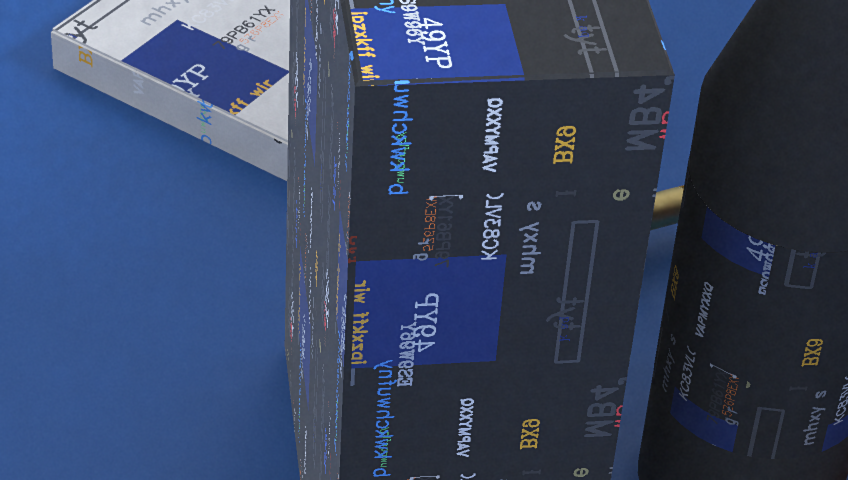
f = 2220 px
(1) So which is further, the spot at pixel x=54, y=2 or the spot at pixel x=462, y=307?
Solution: spot at pixel x=54, y=2
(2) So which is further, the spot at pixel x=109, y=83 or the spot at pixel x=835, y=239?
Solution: spot at pixel x=109, y=83
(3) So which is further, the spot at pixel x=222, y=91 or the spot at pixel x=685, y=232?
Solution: spot at pixel x=222, y=91
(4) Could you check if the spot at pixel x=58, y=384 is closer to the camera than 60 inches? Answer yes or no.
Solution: yes
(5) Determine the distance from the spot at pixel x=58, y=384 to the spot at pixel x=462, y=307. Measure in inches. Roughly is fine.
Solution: 9
